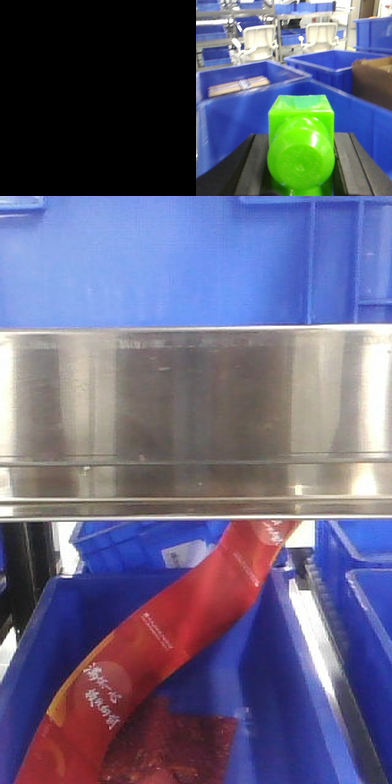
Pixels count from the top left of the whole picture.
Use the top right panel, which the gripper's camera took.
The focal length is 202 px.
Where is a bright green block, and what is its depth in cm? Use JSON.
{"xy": [301, 123], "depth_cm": 8.8}
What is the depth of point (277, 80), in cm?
88.3
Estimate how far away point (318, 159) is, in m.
0.083
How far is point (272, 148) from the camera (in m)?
0.084
